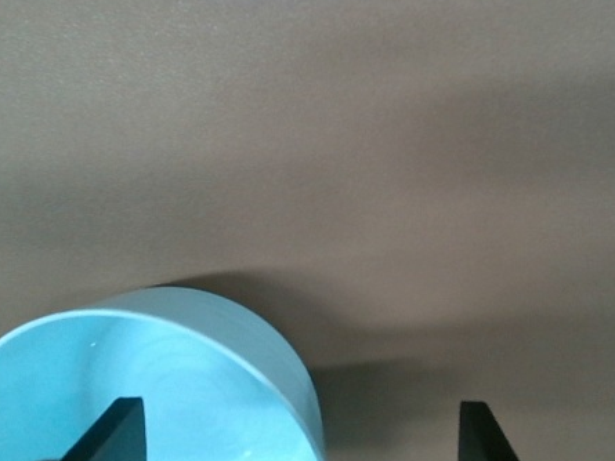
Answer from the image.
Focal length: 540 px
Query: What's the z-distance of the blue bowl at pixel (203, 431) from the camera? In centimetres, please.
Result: The blue bowl at pixel (203, 431) sits about 20.5 cm away.
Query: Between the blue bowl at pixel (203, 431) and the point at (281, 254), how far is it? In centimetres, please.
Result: Best guess: 7.8 cm.
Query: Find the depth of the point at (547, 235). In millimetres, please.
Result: 163 mm from the camera.
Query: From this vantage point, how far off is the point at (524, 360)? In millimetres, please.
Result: 177 mm or so.
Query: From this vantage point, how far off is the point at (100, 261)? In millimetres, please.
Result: The depth is 195 mm.
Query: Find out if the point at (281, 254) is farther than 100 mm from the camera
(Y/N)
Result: Y
